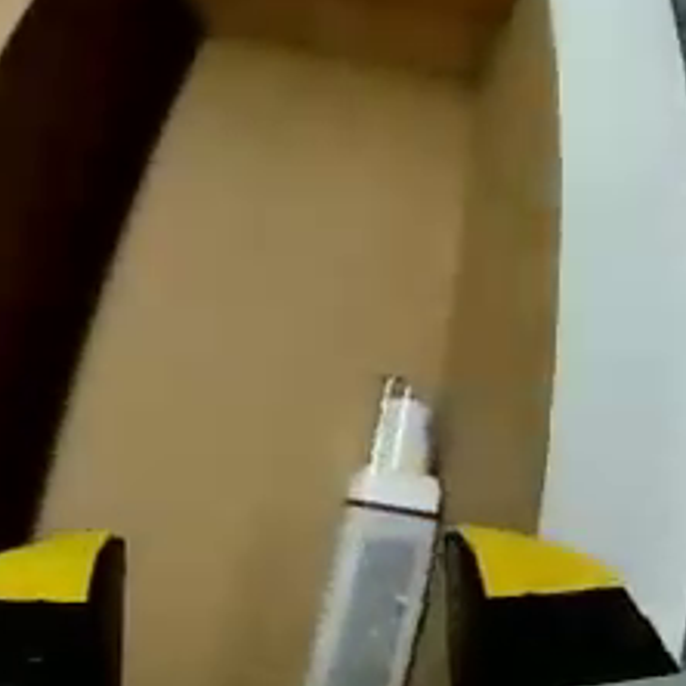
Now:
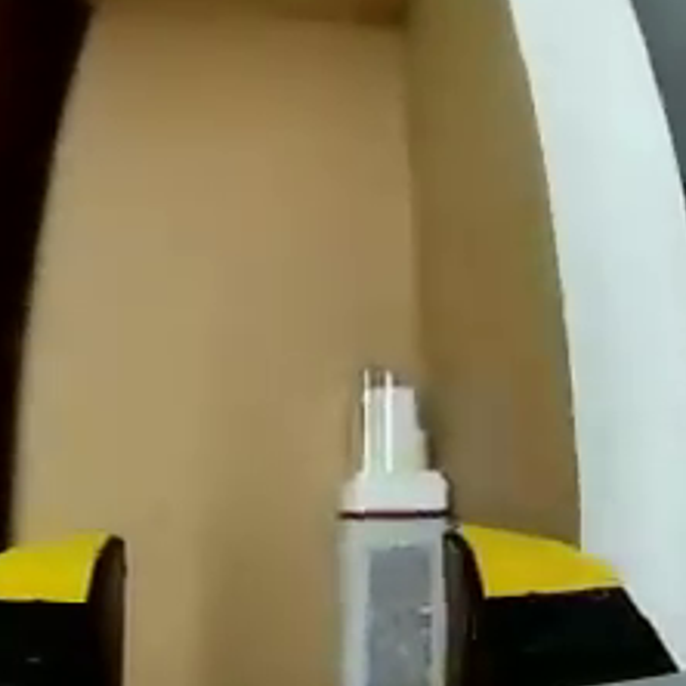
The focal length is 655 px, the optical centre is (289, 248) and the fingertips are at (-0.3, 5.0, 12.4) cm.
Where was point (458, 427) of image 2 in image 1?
[458, 441]
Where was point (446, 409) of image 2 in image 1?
[452, 423]
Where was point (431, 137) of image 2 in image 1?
[481, 188]
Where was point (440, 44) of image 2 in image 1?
[500, 109]
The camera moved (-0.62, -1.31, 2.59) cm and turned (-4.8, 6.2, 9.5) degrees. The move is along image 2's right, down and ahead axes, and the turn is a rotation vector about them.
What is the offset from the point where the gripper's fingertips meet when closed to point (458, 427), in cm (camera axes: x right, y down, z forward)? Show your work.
Match in image 1: (458, 441)
Lens distortion: large, but it mostly cancels out here
With the camera's turn undone = (458, 441) rotated by (4.8, -6.2, -9.5) degrees = (406, 356)
Shift in y = 356 − 427 = -71 px
Pixels from centre = 356 − 248 = 108 px
Depth = (focal length × move down − pixels from centre × move ahead) / shift = (655 × (-1.31) − 108 × 2.59) / (-71) = (-858.05 − 279.72) / (-71) = -1137.77 / (-71) = 16.0 cm
Right of the camera ≈ 4.4 cm
Down from the camera ≈ 4.6 cm
Offset = (right, down, depth) − fingertips = (4.4, 4.6, 16.0) − (-0.3, 5.0, 12.4) = (4.7, -0.4, 3.6) cm
Would the fingertips close on that exact spot? no
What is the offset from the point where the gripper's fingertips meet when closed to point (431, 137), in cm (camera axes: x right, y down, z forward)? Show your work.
Match in image 1: (481, 188)
Lens distortion: too large to triangulate
Depth by eye ≈ 20.3 cm
Right of the camera = (x − centre x) × depth / focal length = (431 − 289) × 20.3 / 655 = 4.4 cm
Down from the camera = (y − centre y) × depth / focal length = (137 − 248) × 20.3 / 655 = -3.4 cm
Offset = (right, down, depth) − fingertips = (4.4, -3.4, 20.3) − (-0.3, 5.0, 12.4) = (4.7, -8.4, 7.9) cm
Would the fingertips close on that exact spot? no
